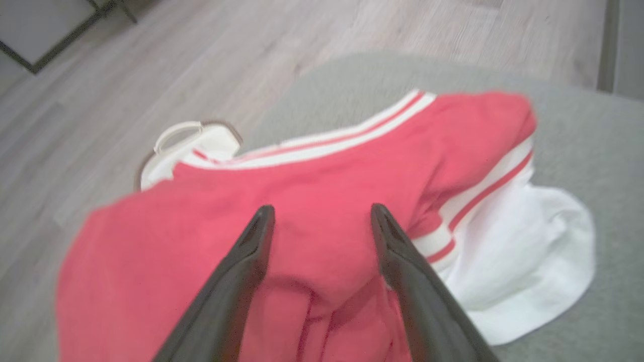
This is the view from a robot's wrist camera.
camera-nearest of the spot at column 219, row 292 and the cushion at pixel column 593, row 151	The spot at column 219, row 292
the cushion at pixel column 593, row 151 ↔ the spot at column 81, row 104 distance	1.618 m
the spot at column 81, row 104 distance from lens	1.068 m
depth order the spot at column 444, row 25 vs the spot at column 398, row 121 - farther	The spot at column 444, row 25
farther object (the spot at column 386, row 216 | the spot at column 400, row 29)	The spot at column 400, row 29
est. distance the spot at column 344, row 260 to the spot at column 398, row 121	0.108 m
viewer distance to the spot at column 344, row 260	0.103 m
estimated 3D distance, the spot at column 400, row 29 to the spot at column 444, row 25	0.147 m
